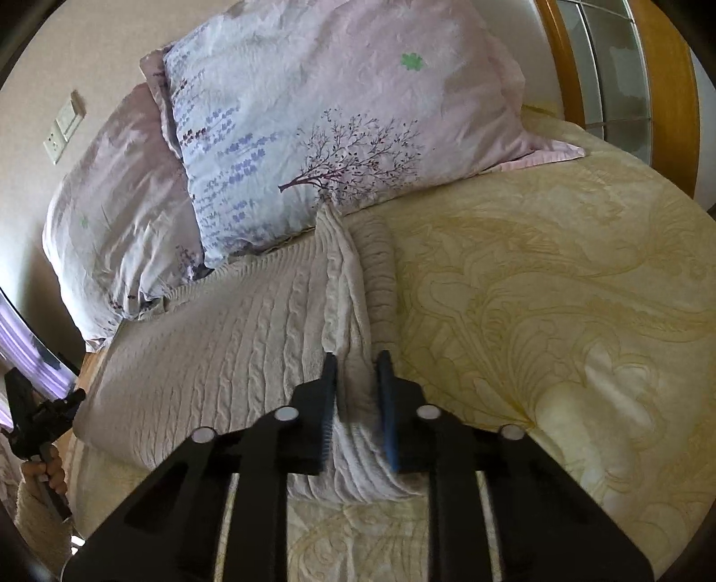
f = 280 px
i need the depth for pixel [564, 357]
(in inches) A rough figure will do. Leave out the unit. 4
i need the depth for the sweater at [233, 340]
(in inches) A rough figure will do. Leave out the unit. 7
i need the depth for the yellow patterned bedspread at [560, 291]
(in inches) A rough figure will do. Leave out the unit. 5
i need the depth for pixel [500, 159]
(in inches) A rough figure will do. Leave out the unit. 9
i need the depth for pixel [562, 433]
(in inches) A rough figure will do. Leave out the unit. 3
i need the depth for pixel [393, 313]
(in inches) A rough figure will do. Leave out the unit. 6
